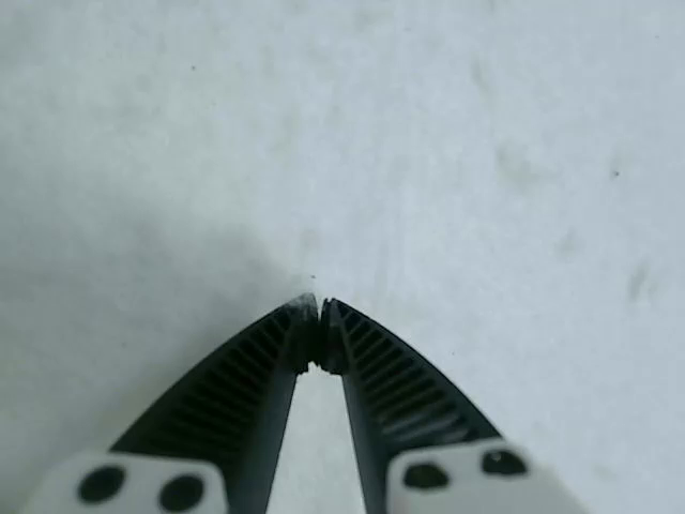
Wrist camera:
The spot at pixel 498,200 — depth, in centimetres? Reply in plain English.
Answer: The spot at pixel 498,200 lies at roughly 16.9 centimetres from the camera.
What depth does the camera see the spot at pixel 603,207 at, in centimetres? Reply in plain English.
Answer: The depth of the spot at pixel 603,207 is 18.4 centimetres.
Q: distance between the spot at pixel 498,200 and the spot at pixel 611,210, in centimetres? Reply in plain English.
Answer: The segment joining the spot at pixel 498,200 and the spot at pixel 611,210 has a length of 5.1 centimetres.
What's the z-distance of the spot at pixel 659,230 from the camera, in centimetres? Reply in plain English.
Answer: The spot at pixel 659,230 is at a depth of 19.5 centimetres.
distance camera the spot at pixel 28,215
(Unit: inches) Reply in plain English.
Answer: The camera sees the spot at pixel 28,215 at a depth of 4.9 inches.
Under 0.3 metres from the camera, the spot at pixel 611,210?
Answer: Yes.
